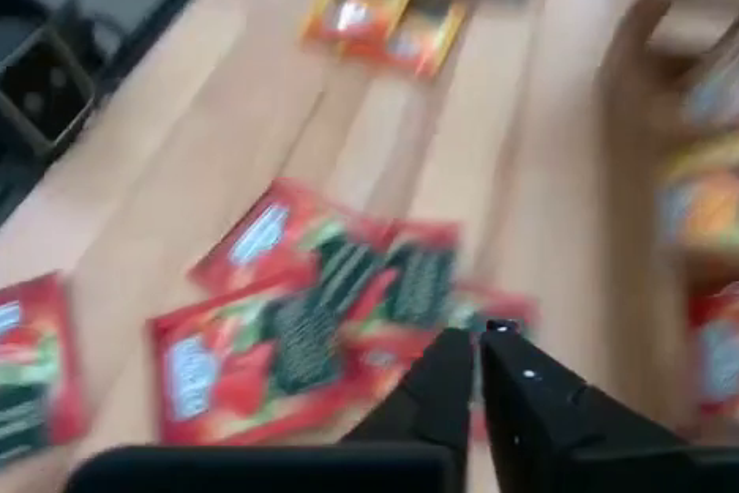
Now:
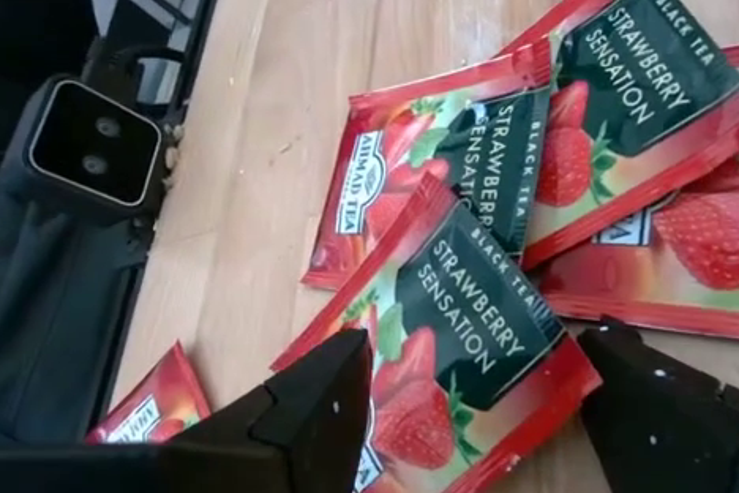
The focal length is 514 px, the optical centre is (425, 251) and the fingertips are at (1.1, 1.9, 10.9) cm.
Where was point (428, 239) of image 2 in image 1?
[290, 295]
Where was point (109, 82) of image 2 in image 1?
[73, 37]
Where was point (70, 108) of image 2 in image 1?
[38, 53]
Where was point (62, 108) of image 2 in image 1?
[33, 51]
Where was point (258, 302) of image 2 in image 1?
[138, 272]
